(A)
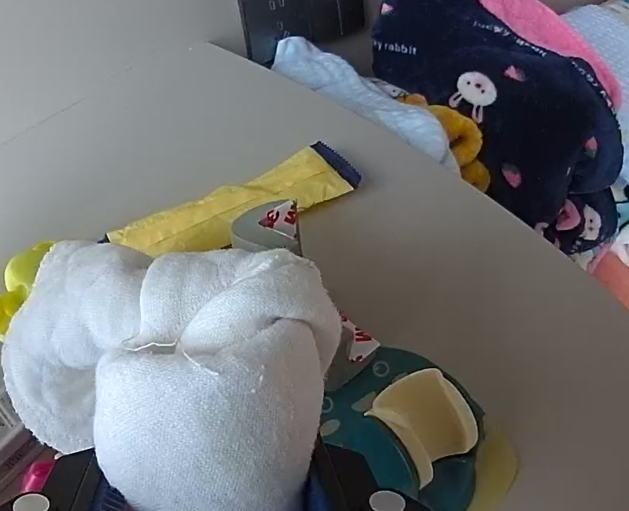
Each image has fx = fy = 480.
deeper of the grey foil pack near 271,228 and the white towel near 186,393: The grey foil pack
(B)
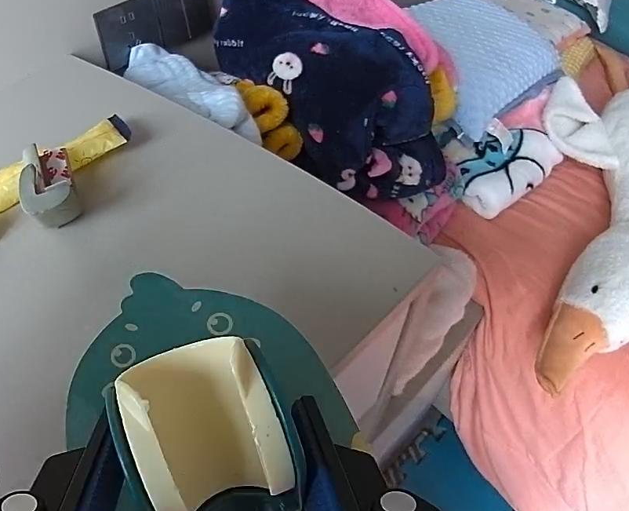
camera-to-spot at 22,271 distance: 26.9 cm
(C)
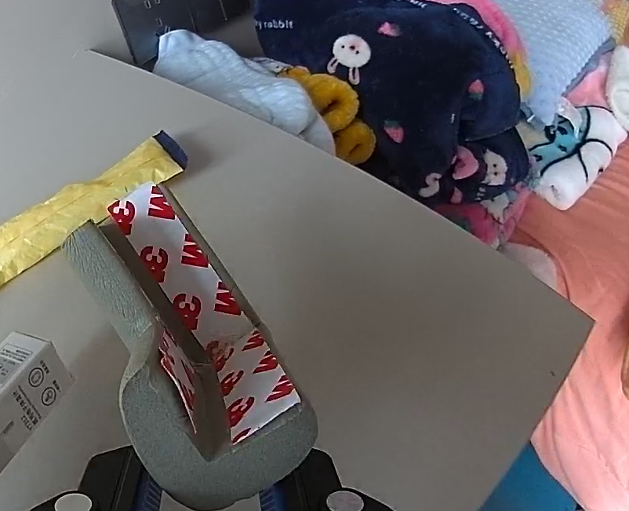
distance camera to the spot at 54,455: 18.1 cm
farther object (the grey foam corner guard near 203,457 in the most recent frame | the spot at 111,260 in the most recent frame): The spot at 111,260 in the most recent frame
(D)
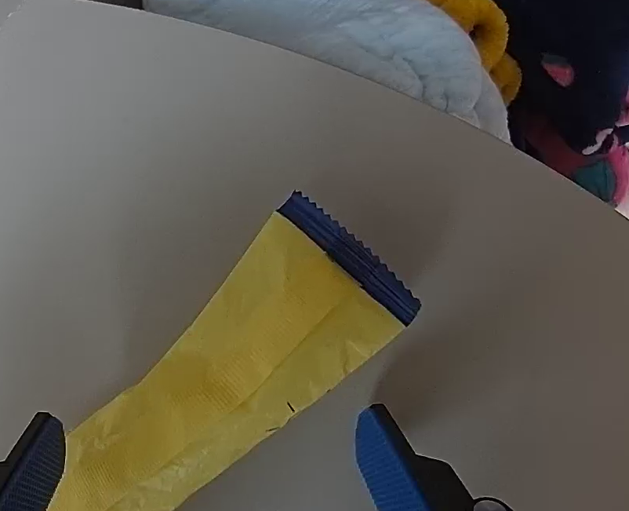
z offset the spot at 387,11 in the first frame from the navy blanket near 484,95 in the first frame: 6.8 cm
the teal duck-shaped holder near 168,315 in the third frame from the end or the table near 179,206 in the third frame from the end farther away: The table
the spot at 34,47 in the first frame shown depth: 32.8 cm
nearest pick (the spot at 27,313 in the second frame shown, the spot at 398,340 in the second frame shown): The spot at 27,313 in the second frame shown
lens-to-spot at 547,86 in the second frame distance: 81.5 cm
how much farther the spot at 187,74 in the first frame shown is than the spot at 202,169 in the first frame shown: 8.9 cm
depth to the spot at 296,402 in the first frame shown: 9.1 cm
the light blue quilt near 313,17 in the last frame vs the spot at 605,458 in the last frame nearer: The spot at 605,458 in the last frame
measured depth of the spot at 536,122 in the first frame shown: 39.8 cm
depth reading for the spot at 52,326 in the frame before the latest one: 22.4 cm
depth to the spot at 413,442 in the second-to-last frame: 18.3 cm
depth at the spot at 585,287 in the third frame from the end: 55.6 cm
